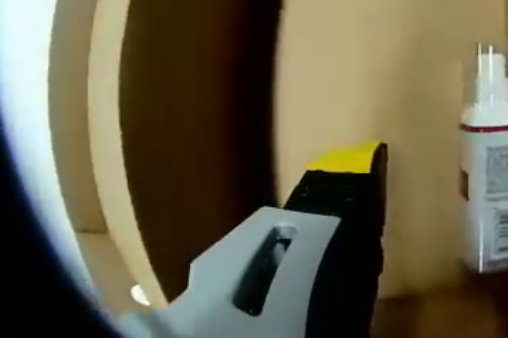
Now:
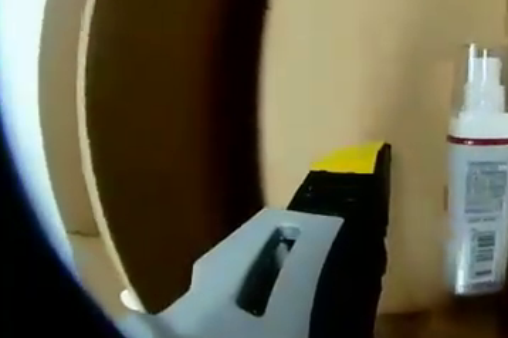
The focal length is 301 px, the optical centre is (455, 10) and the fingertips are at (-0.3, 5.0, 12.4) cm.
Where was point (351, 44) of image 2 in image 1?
[361, 43]
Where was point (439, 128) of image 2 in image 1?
[450, 119]
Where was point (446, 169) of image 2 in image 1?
[461, 156]
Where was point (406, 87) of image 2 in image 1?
[408, 84]
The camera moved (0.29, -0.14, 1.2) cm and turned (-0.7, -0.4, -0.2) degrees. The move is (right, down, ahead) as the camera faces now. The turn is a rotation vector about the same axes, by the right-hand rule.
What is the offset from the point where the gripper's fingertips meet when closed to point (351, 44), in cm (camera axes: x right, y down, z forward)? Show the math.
Match in image 1: (361, 43)
Lens distortion: too large to triangulate
Depth ≈ 13.4 cm
Right of the camera ≈ -4.9 cm
Down from the camera ≈ 1.6 cm
From the fingertips = (right, down, depth) − fingertips = (-4.9, 1.6, 13.4) − (-0.3, 5.0, 12.4) = (-4.6, -3.4, 1.0) cm
Would the fingertips close on that exact spot? no
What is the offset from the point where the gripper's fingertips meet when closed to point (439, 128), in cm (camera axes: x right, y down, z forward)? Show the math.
Match in image 1: (450, 119)
Lens distortion: too large to triangulate
Depth ≈ 13.5 cm
Right of the camera ≈ -0.8 cm
Down from the camera ≈ 5.6 cm
From the fingertips = (right, down, depth) − fingertips = (-0.8, 5.6, 13.5) − (-0.3, 5.0, 12.4) = (-0.5, 0.6, 1.1) cm
Would the fingertips close on that exact spot? maybe
